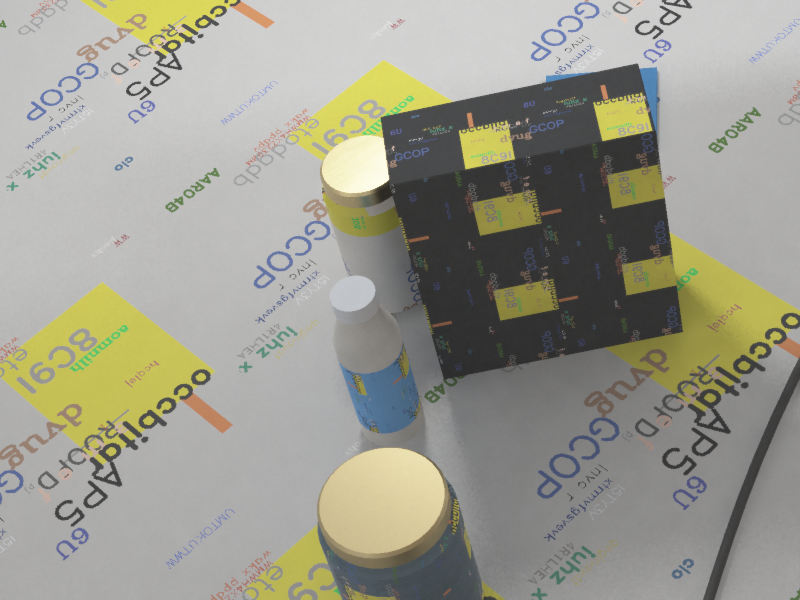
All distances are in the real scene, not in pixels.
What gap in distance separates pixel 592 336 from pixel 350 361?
0.594 ft

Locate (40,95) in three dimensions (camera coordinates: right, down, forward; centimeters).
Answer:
(-29.9, -17.0, 170.5)

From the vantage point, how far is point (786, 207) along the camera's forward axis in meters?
1.47

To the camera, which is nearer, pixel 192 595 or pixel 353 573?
pixel 353 573

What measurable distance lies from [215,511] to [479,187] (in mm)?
295

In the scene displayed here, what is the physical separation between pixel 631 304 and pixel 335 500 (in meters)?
0.28

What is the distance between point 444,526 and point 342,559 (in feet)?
0.21

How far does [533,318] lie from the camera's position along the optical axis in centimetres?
138.9

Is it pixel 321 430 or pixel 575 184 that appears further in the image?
pixel 321 430

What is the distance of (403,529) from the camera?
120.8 cm

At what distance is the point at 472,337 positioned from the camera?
4.584ft

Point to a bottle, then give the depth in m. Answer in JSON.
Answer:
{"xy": [374, 364], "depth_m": 1.333}

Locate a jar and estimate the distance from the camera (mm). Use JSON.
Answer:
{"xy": [368, 220], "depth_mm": 1396}

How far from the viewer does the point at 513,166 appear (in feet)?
4.20

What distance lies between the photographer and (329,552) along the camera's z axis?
122.9 centimetres

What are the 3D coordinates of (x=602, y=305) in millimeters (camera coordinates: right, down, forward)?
(137, 4, 1386)

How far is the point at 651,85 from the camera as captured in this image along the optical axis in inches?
61.83

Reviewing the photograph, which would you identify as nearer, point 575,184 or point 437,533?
point 437,533

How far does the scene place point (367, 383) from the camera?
53.06 inches
